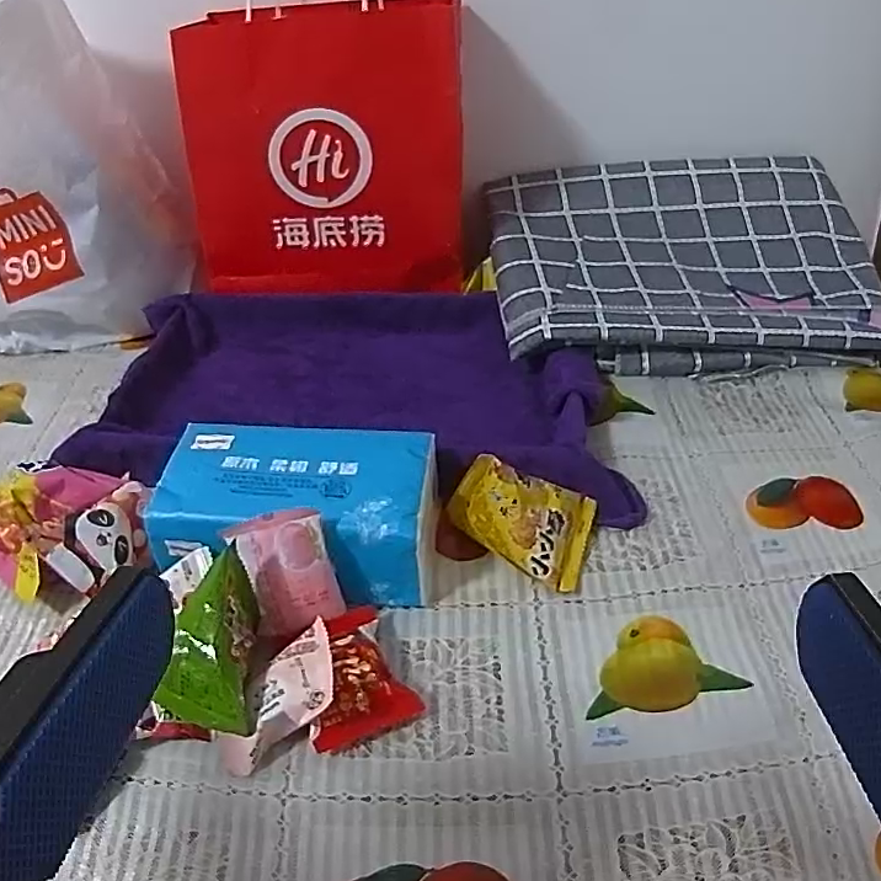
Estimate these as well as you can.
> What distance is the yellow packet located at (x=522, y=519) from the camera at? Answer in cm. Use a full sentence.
Relative to the camera, the yellow packet located at (x=522, y=519) sits at a depth of 40.7 centimeters.
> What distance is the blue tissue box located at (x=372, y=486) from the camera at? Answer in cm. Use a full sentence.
Relative to the camera, the blue tissue box located at (x=372, y=486) sits at a depth of 39.5 centimeters.
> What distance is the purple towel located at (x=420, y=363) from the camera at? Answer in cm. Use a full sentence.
Relative to the camera, the purple towel located at (x=420, y=363) sits at a depth of 60.1 centimeters.
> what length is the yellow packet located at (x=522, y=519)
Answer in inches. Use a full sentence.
Taking its longest dimension, the yellow packet located at (x=522, y=519) measures about 3.3 inches.
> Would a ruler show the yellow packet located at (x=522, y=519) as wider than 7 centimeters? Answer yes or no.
no
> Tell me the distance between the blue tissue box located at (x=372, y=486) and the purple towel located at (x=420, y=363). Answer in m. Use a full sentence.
A straight line from the blue tissue box located at (x=372, y=486) to the purple towel located at (x=420, y=363) would be 0.216 meters long.
